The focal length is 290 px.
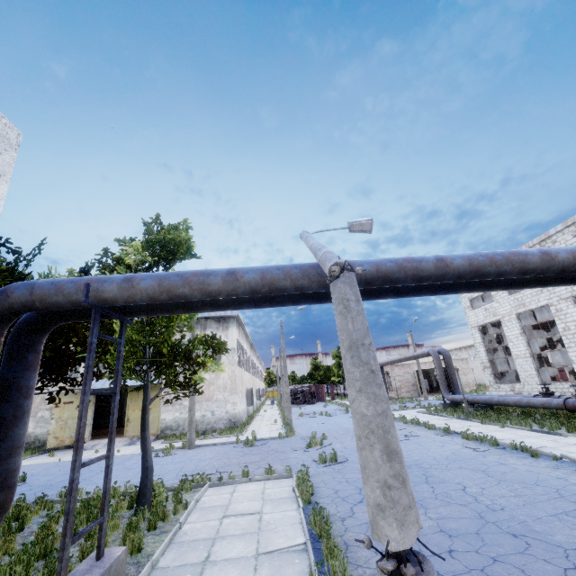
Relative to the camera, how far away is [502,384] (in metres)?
24.1

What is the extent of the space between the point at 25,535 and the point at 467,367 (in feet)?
168

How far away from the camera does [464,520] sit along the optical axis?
6.30 meters

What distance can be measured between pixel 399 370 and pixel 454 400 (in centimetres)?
2113

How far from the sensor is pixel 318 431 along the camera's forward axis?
2025 centimetres

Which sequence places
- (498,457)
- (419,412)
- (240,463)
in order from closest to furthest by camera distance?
1. (498,457)
2. (240,463)
3. (419,412)

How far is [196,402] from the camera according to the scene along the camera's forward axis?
24688 mm

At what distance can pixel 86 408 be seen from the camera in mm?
4816

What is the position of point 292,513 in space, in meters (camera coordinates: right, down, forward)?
(0.13, 5.84, 7.46)

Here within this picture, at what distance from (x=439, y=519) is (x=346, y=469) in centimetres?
482

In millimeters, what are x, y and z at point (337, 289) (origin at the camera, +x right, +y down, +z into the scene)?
(683, 19, 4008)

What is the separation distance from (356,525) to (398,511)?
5030 mm

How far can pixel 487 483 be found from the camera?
8219mm

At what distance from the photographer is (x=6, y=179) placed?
501 centimetres

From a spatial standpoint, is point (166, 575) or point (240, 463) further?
point (240, 463)

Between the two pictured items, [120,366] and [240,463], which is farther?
[240,463]

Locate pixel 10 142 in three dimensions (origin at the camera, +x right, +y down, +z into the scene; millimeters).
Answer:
(-4948, -2590, 5133)

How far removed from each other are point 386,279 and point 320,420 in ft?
78.8

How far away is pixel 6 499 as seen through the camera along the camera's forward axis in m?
5.07

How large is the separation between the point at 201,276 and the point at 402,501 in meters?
4.36

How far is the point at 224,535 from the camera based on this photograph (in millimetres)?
6617

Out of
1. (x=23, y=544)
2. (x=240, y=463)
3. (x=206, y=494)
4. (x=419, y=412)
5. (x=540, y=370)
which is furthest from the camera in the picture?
(x=419, y=412)
